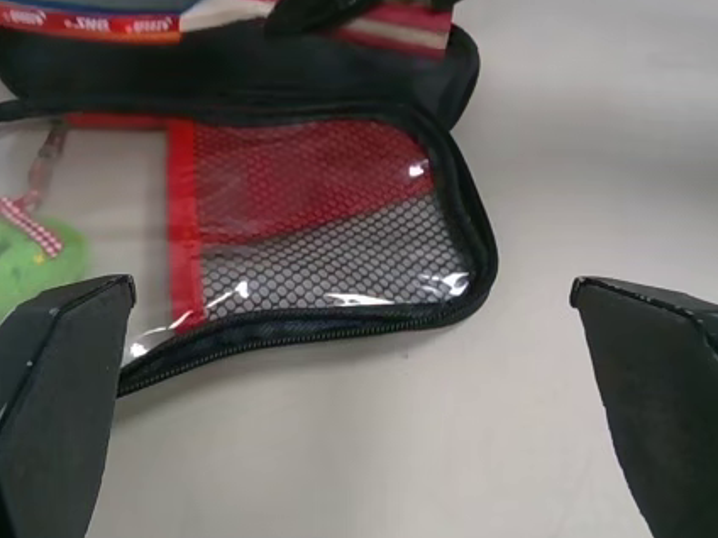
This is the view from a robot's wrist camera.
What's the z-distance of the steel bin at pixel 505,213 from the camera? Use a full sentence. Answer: I don't see a steel bin.
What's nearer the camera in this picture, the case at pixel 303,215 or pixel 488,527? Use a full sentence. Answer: Measured from the camera, the closer of the case at pixel 303,215 and pixel 488,527 is pixel 488,527.
